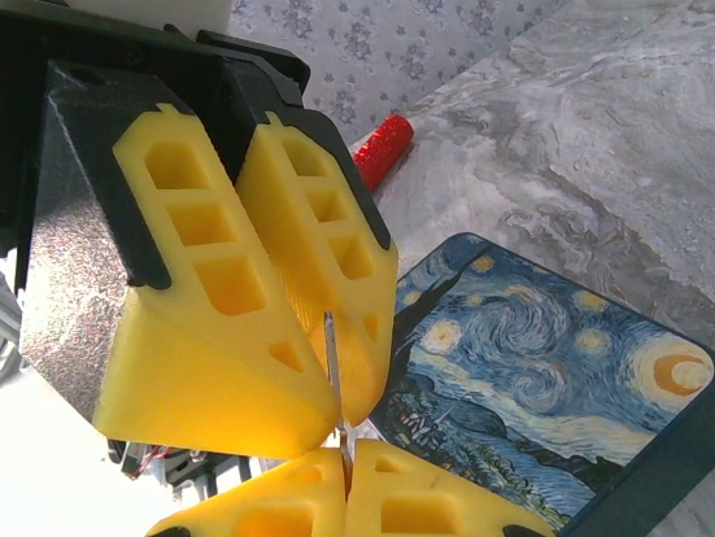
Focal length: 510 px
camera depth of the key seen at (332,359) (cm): 10
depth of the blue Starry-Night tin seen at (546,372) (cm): 24
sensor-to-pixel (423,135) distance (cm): 62
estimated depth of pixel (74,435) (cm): 51
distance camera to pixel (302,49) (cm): 66
